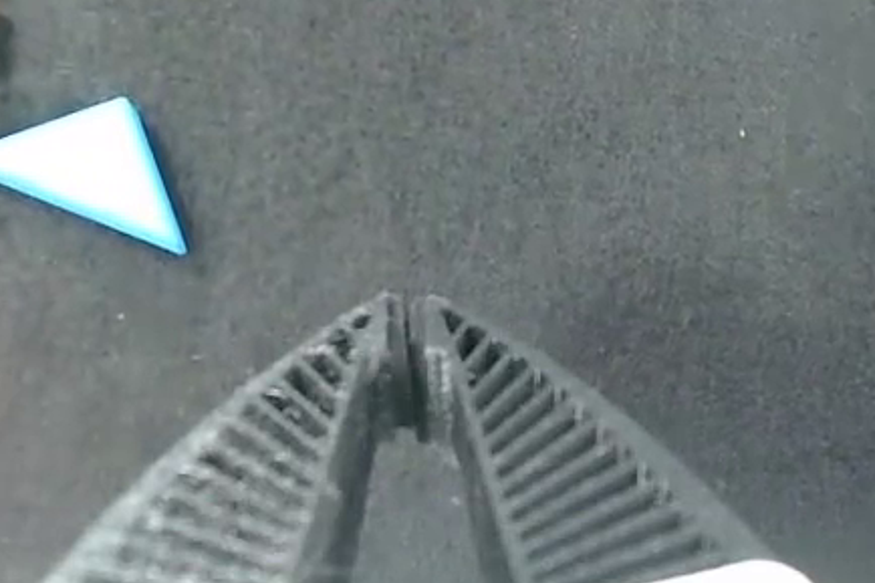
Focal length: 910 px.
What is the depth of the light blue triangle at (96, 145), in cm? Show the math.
True span ≈ 2.4 cm
Edge pixels: (70, 211), (116, 97)
Apparent span = sqrt((116 - 70)^2 + (211 - 97)^2) = 123 px
Distance = focal length * true span / apparent span = 910 * 2.4 / 123 = 17.8 cm
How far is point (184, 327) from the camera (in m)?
0.18
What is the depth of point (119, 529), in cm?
9.0
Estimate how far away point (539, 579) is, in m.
0.09
